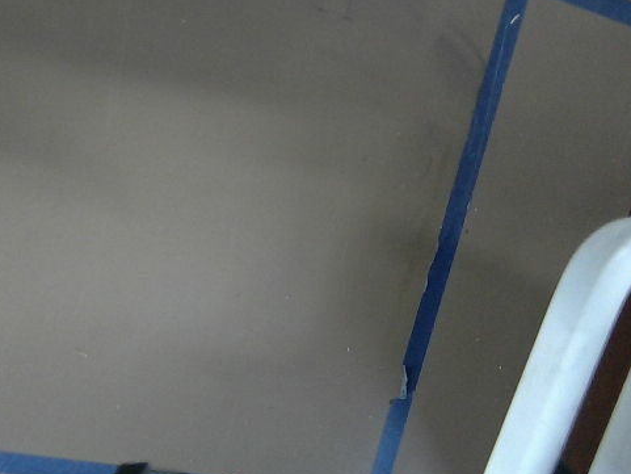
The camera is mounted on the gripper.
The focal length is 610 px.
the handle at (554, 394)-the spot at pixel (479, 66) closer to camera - The handle at (554, 394)
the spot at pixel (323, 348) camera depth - 10.6 inches
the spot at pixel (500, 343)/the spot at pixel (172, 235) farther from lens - The spot at pixel (500, 343)
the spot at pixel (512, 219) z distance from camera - 11.1 inches
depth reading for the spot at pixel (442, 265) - 10.9 inches
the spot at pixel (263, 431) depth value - 10.7 inches
